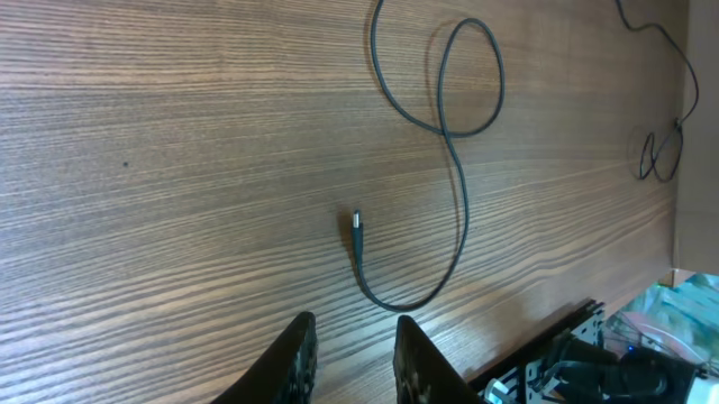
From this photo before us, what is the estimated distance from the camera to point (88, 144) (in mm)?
217

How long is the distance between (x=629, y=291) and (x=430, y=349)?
834 mm

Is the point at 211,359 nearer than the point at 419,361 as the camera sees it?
No

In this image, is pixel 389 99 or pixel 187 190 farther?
pixel 389 99

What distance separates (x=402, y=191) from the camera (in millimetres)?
358

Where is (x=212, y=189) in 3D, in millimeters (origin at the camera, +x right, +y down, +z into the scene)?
(-105, -10, 259)

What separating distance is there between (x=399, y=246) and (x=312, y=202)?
10.6cm

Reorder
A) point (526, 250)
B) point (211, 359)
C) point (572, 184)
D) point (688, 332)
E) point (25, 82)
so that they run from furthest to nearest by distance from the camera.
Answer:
point (688, 332) → point (572, 184) → point (526, 250) → point (211, 359) → point (25, 82)

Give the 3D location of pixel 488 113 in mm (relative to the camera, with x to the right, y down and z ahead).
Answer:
(147, -103, 419)

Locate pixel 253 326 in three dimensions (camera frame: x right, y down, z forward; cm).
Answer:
(-8.4, 9.6, 28.6)

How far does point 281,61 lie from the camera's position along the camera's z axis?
0.915 ft

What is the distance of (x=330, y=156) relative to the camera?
12.22 inches

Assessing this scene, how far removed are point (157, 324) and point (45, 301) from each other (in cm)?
6.4

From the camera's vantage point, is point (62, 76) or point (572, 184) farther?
point (572, 184)

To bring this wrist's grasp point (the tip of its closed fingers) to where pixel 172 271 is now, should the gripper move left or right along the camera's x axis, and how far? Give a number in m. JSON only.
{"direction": "left", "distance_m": 0.128}

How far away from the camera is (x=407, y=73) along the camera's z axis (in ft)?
1.139

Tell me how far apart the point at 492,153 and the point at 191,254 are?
1.112 feet

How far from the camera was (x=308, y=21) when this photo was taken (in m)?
0.288

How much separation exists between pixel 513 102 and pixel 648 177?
465mm

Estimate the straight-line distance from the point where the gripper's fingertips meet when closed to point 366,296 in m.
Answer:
0.256

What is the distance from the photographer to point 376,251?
347 millimetres

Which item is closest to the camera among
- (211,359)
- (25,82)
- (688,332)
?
(25,82)

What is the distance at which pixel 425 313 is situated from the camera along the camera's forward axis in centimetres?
39.2

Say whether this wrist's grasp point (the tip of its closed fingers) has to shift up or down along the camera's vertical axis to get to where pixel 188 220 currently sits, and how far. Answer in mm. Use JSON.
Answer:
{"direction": "up", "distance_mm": 22}

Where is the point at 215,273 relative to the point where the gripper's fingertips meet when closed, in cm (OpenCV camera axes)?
(-10.5, 1.7, 17.0)

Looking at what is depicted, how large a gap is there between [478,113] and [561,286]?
12.71 inches

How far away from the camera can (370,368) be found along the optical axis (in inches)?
14.05
